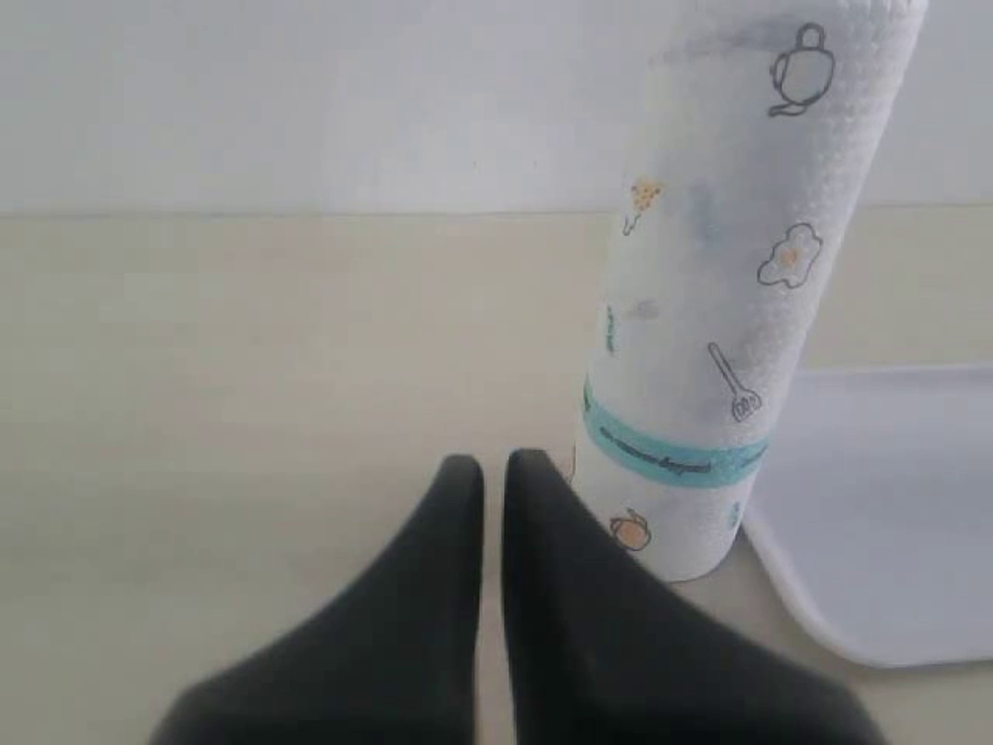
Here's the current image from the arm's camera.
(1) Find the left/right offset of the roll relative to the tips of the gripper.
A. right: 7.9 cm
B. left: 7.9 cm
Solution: A
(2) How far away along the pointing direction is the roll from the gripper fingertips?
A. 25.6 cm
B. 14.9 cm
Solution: B
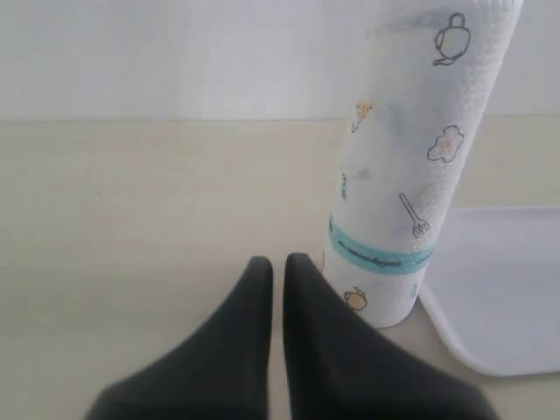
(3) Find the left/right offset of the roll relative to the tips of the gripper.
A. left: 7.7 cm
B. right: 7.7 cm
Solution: B
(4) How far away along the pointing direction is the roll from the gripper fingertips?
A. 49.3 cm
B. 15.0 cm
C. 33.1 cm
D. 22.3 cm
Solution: B
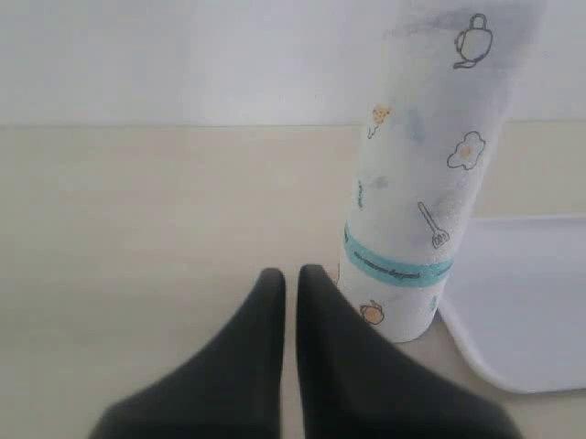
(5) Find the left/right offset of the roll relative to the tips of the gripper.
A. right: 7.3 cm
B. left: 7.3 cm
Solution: A
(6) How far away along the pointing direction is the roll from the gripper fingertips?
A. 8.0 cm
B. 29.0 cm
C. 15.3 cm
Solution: C
